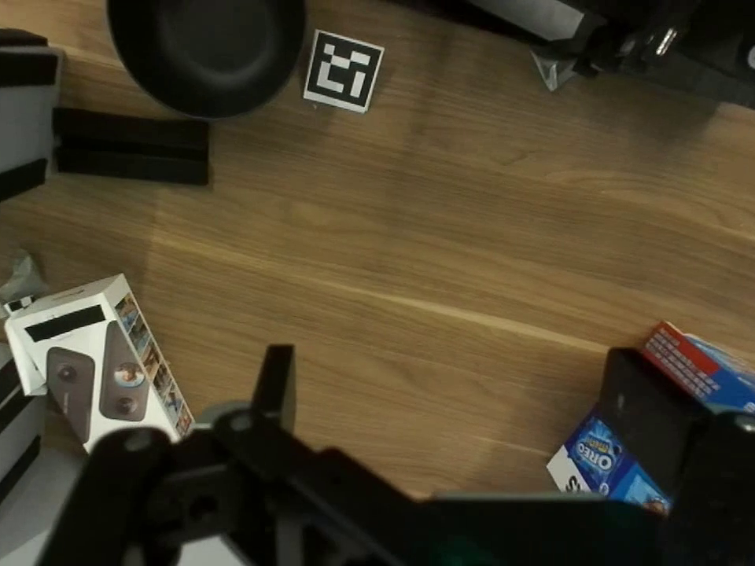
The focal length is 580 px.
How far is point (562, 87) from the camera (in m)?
0.57
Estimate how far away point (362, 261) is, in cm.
64.9
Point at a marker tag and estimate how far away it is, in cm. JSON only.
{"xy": [344, 70], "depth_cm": 56.3}
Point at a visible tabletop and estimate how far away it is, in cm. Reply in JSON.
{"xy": [435, 219], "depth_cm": 62.9}
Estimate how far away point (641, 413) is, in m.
0.14
